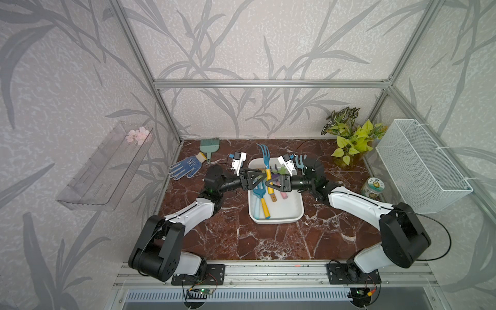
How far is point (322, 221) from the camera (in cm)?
89.0
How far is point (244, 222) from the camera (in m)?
0.889
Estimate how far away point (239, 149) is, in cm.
117.6
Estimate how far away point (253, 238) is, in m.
0.843
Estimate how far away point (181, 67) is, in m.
0.913
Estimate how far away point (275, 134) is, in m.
1.255
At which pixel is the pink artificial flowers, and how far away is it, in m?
(141, 136), 0.769 m
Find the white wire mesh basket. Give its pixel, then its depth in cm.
(424, 189), 94.4 cm
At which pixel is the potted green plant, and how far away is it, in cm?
(354, 139), 90.2 cm
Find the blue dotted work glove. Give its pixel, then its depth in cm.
(192, 164), 109.9 cm
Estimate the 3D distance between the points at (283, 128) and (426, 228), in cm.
83.5
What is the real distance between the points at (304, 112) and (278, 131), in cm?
20.5
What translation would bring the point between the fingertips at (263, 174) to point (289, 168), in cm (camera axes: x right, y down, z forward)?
10.0, -2.6, -2.2
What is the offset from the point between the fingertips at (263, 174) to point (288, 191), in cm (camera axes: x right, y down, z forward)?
8.9, 5.3, -6.8
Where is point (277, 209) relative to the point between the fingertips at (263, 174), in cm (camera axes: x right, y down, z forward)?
7.1, 18.5, 16.6
